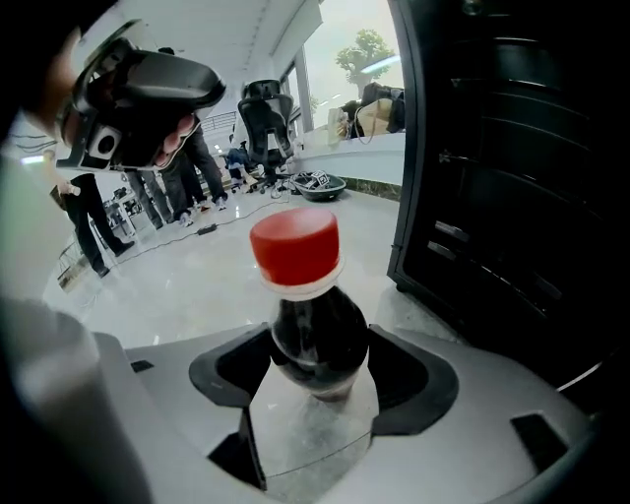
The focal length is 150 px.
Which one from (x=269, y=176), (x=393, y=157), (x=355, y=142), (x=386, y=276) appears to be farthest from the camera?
(x=269, y=176)

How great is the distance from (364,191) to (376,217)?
0.46m

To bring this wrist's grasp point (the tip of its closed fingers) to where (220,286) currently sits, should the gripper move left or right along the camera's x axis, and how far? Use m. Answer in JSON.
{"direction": "left", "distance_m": 0.283}

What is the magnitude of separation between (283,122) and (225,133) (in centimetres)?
752.2

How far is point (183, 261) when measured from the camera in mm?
536

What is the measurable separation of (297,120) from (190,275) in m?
2.64

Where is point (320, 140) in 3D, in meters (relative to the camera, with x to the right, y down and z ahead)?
(0.028, -1.259, 1.471)

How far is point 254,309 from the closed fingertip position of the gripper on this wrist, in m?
0.27

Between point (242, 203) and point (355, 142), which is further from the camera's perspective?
point (242, 203)

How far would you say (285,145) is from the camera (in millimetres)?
1341

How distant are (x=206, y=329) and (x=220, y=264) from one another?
0.27 m

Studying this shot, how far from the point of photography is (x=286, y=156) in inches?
55.77

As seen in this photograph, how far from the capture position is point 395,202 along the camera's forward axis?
80.8cm

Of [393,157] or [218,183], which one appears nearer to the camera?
[393,157]

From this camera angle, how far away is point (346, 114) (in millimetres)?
865

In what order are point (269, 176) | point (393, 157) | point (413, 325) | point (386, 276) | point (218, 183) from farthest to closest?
point (269, 176), point (218, 183), point (393, 157), point (386, 276), point (413, 325)

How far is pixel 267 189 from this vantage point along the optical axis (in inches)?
63.77

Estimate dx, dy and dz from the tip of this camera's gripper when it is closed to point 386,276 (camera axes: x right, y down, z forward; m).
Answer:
(0.187, 0.016, 0.261)

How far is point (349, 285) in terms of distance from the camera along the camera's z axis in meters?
0.36

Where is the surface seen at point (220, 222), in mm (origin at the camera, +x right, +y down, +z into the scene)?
(-655, -181, 877)

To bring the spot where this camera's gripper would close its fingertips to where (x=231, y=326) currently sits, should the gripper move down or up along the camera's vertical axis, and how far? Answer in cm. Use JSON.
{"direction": "down", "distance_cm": 11.9}

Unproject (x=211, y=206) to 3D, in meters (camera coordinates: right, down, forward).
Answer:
(-1.181, -0.484, 1.396)

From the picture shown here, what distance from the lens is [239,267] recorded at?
460mm

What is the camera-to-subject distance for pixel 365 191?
3.357ft

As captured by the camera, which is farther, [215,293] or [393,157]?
[393,157]

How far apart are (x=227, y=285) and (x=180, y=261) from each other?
40.2 centimetres

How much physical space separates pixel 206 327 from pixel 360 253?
0.47 m
